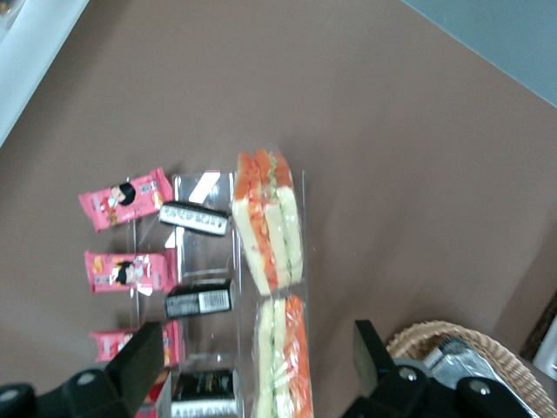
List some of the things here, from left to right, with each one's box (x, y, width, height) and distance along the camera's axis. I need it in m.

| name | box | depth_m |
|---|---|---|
| pink snack packet | [79, 167, 93, 66] | 0.441 |
| pink snack packet | [84, 249, 92, 47] | 0.444 |
| clear plastic tray | [127, 171, 182, 247] | 0.514 |
| wrapped sandwich | [232, 150, 71, 145] | 0.271 |
| wrapped sandwich | [252, 296, 61, 122] | 0.306 |
| wicker basket | [387, 321, 170, 97] | 0.483 |

